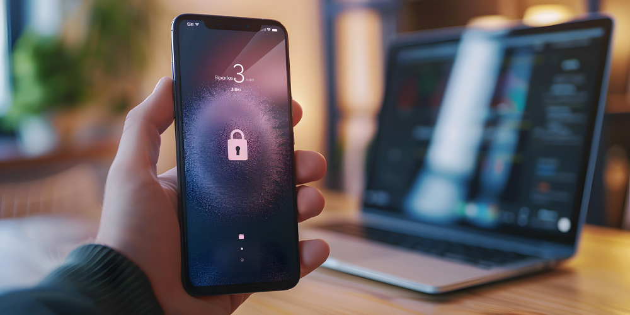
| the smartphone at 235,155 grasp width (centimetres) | 7.1 |
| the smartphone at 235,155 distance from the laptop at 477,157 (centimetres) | 23.4 |
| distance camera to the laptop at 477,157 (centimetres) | 49.0 |
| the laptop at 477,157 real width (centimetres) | 28.9 |
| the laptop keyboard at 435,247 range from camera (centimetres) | 43.5 |
